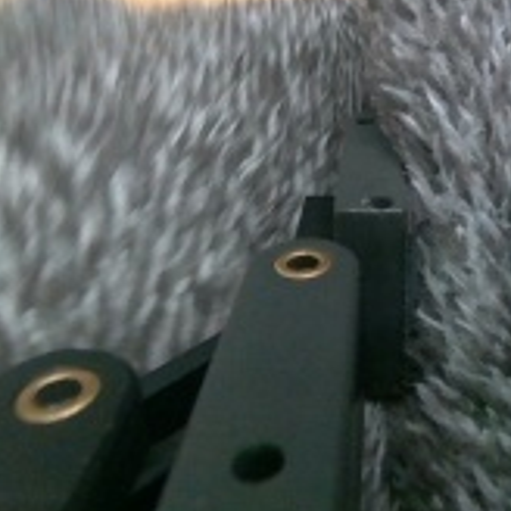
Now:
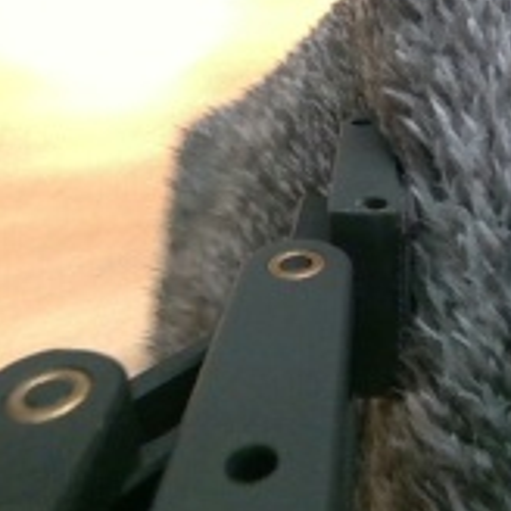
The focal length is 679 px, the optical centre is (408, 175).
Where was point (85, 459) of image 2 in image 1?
on the gripper
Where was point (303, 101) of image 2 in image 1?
moved
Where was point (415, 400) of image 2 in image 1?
moved
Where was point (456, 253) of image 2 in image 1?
moved
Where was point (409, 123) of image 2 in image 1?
moved
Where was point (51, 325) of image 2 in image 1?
out of view
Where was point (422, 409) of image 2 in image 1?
moved
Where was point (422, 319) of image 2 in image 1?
moved
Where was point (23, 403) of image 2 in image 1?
on the gripper
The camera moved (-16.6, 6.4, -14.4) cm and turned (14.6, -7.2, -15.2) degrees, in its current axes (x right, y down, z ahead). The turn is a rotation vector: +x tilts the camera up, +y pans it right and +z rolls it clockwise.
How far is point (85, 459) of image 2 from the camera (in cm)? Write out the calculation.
Match in image 1: it moves with the camera, so can't triangulate
Estimated depth ≈ 5.3 cm
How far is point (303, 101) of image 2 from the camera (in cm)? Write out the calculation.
Match in image 1: it moved, so can't triangulate
Estimated depth ≈ 13.8 cm
